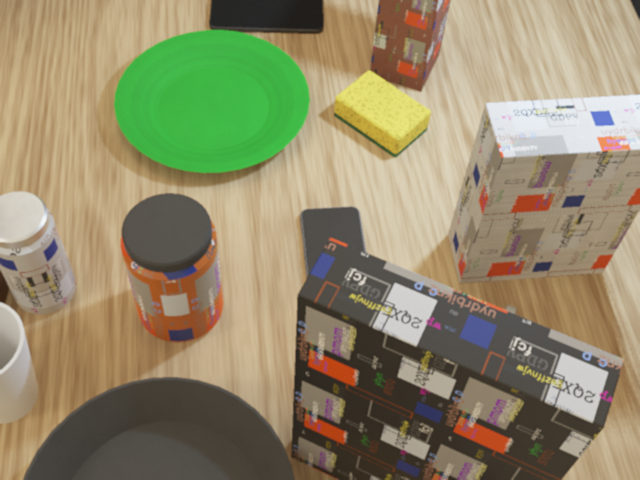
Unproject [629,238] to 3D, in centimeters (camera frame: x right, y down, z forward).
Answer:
(35.0, -0.2, 97.2)

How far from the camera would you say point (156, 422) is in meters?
0.82

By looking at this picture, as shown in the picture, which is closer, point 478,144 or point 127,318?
point 478,144

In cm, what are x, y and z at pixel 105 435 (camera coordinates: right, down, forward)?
(-20.1, 18.3, 80.6)

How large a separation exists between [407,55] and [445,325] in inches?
22.37

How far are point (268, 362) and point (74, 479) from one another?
213 mm

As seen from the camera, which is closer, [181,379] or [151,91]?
[181,379]

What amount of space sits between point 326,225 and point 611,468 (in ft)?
1.25

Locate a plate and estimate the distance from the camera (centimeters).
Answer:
(211, 101), 105.9 centimeters

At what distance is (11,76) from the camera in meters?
1.07

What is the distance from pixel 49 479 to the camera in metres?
0.77

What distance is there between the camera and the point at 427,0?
0.97 meters

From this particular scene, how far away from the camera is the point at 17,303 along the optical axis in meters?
0.89

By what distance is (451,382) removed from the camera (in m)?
0.56

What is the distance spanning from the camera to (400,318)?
0.56m

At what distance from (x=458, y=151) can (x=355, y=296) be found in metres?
0.51

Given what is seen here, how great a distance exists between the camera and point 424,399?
23.52 inches

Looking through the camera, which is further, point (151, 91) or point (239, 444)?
point (151, 91)
